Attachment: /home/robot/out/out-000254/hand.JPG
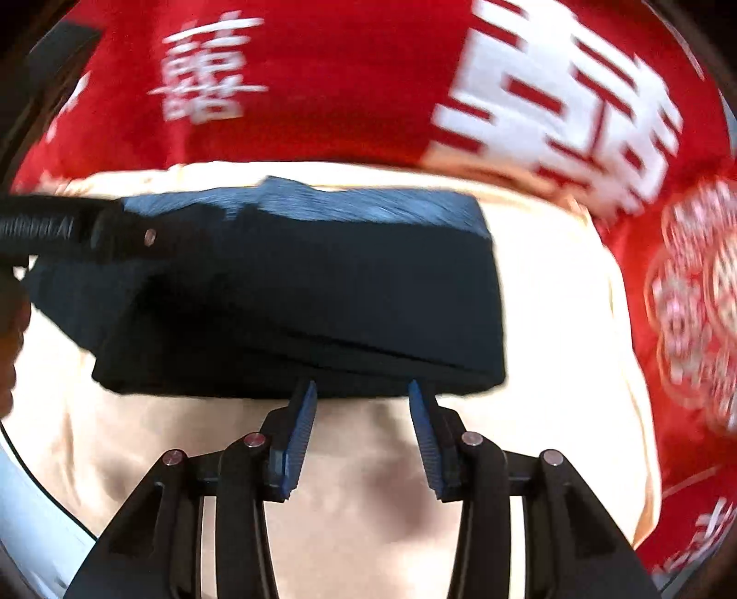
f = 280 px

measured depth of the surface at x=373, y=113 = 234mm
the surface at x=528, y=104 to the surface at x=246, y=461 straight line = 338mm
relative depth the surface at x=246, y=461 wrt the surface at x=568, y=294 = -196mm
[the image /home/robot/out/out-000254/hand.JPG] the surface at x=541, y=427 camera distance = 199mm
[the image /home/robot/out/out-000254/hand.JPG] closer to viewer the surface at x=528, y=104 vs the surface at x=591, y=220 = the surface at x=528, y=104
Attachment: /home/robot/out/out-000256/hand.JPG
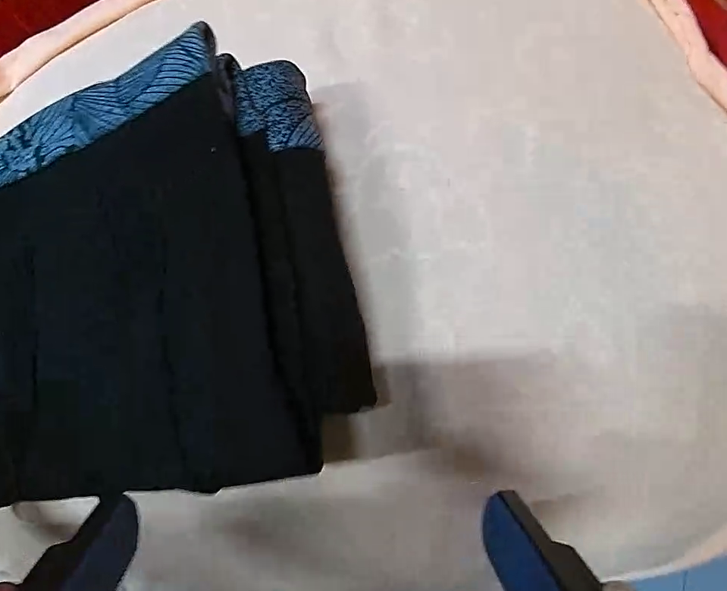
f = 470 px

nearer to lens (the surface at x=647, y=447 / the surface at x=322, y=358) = the surface at x=322, y=358
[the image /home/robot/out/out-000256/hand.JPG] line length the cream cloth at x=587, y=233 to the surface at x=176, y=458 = 206mm
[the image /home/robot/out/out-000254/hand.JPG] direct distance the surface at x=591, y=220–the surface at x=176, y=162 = 590mm
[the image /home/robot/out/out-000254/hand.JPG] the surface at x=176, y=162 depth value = 291mm
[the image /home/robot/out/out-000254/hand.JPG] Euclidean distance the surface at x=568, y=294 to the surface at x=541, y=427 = 159mm
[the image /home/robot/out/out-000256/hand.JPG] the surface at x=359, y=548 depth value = 205mm
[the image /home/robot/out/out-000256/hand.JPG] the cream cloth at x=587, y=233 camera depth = 213mm
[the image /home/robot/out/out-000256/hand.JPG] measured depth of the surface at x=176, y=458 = 140mm
